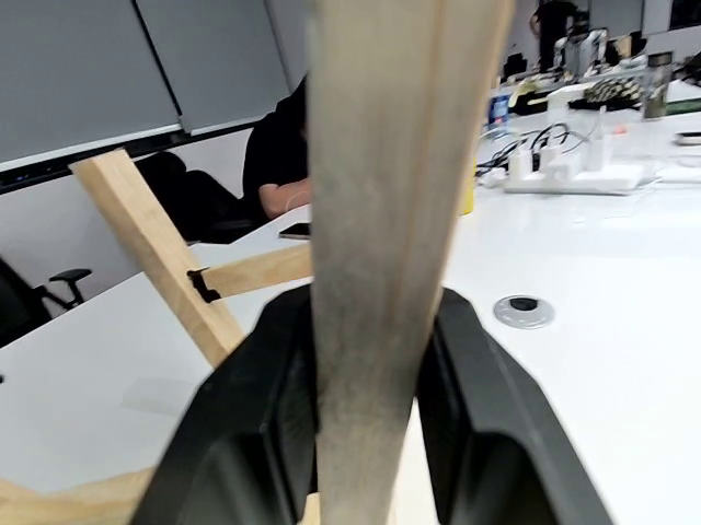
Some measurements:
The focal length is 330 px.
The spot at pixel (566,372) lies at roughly 0.257 metres from the camera.
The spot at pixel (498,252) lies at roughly 0.436 metres from the camera.
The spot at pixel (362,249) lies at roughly 0.056 metres from the camera.
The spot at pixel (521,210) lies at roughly 0.534 metres from the camera.
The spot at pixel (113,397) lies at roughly 0.351 metres from the camera.
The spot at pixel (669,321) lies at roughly 0.276 metres from the camera.
